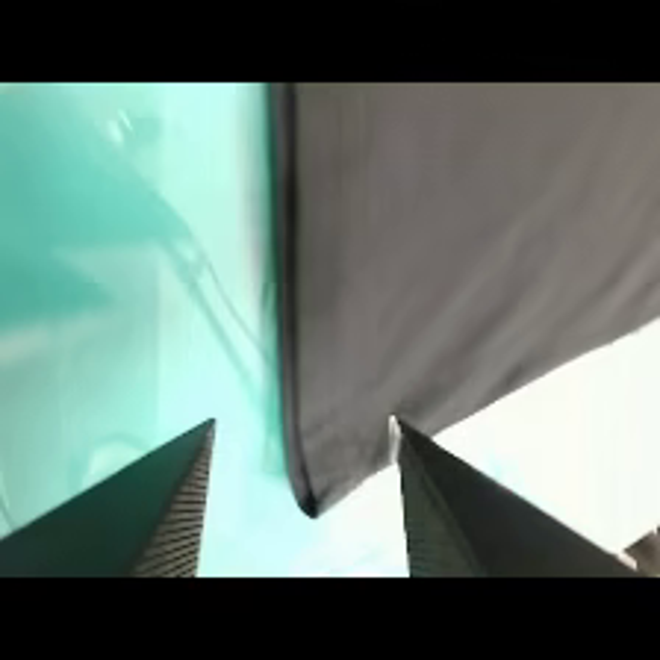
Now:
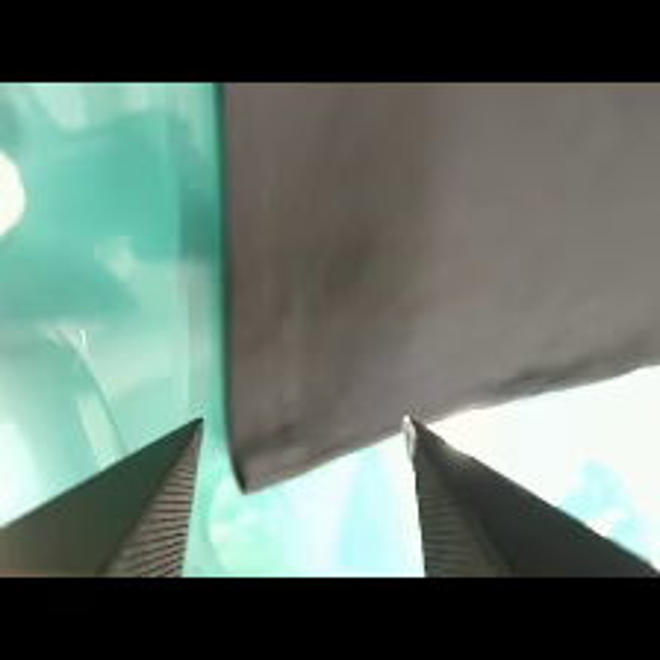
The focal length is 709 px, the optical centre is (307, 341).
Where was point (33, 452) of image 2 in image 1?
out of view
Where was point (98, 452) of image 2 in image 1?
out of view
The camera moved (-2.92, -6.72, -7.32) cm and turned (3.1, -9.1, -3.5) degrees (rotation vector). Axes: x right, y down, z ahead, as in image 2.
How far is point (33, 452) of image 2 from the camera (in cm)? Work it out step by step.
In image 1: out of view, so can't triangulate
Estimated depth ≈ 21.9 cm
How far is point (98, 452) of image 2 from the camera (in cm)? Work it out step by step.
In image 1: out of view, so can't triangulate
Estimated depth ≈ 22.8 cm
